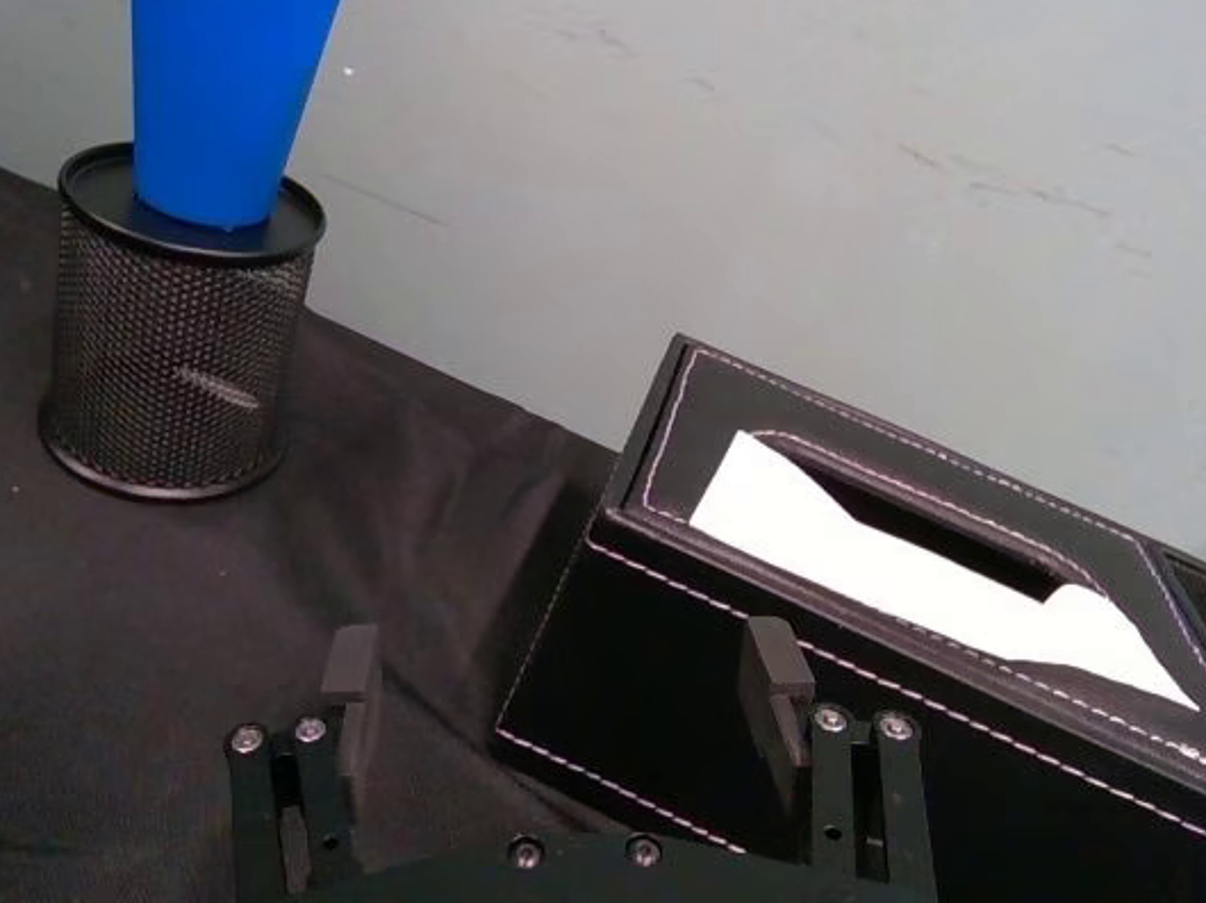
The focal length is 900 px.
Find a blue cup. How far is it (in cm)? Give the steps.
Location: (235, 5)
Edges: (133, 50), (302, 103)
Apparent size = √((302 − 133)² + (103 − 50)²) = 177 px
Real size ≈ 5.0 cm
Distance from the camera = focal length × real size ÷ apparent size = 900 × 5.0 ÷ 177 = 25.4 cm
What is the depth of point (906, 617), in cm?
20.8
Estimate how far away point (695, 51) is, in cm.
62.8
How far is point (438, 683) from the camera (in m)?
0.274
